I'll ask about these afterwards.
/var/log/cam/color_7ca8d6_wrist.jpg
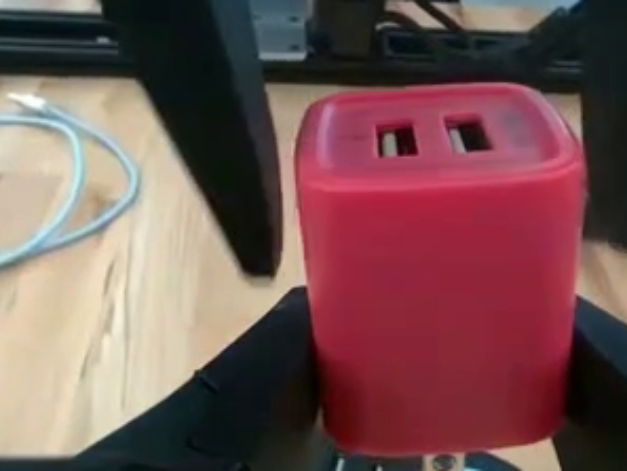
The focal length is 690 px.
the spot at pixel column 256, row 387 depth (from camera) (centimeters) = 7
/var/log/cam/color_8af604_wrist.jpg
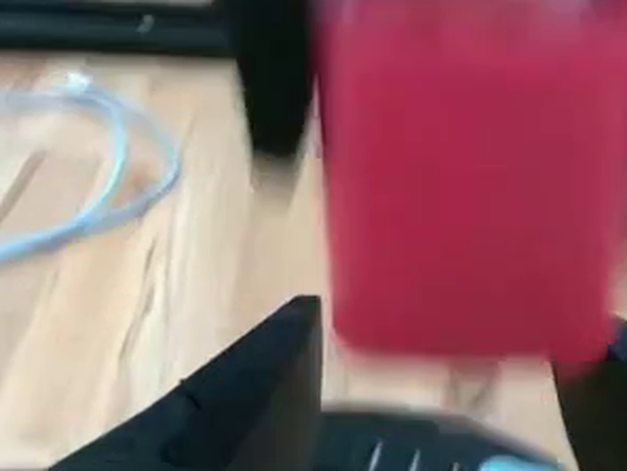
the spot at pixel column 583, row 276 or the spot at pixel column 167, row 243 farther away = spot at pixel column 167, row 243
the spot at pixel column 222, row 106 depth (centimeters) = 48
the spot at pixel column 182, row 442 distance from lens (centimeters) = 6
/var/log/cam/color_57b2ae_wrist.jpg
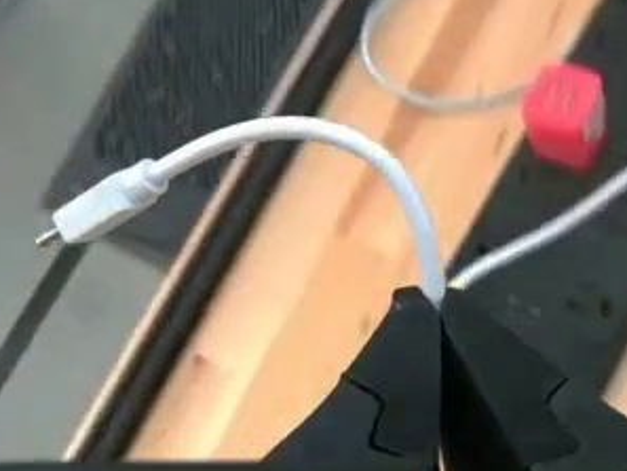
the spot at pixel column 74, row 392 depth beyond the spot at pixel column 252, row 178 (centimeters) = 103
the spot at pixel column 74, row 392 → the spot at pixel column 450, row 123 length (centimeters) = 128
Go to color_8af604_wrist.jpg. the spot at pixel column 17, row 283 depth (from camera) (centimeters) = 35
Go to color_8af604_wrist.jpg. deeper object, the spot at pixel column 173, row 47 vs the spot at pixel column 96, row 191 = spot at pixel column 173, row 47
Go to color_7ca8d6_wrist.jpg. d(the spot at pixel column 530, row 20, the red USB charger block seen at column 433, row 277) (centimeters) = 63
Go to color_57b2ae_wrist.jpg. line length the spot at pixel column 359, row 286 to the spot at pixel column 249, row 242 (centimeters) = 9
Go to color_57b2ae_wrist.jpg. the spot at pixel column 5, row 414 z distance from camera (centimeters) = 155
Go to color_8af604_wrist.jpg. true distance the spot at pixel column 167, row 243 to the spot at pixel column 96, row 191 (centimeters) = 7
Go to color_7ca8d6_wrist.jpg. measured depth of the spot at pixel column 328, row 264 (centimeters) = 9
